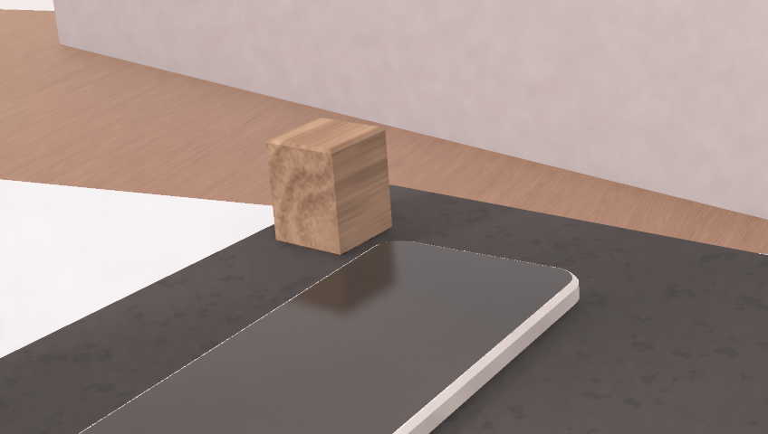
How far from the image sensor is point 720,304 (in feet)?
1.311

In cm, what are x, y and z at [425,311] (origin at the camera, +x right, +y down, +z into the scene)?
(1.2, 2.8, 39.0)

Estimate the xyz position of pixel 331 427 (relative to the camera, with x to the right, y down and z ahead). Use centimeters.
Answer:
(-1.3, 5.3, 33.0)

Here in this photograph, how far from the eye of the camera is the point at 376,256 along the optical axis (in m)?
0.433

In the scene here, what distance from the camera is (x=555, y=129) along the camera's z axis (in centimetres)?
336.6

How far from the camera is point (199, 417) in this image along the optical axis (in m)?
0.339

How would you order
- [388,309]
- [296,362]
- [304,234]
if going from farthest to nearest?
1. [304,234]
2. [388,309]
3. [296,362]

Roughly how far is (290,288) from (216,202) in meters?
0.099

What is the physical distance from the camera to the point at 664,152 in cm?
312.7

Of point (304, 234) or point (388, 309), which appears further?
point (304, 234)

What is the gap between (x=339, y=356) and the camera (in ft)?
1.201

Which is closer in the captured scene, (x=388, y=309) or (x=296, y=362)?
(x=296, y=362)

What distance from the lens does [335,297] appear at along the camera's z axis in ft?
1.324

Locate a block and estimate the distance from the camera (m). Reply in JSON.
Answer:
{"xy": [330, 185], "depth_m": 0.446}

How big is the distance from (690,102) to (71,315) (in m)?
2.741

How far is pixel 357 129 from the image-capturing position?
1.513 ft

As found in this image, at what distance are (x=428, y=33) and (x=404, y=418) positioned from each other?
333.0 centimetres

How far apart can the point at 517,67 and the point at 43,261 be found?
2.993 meters
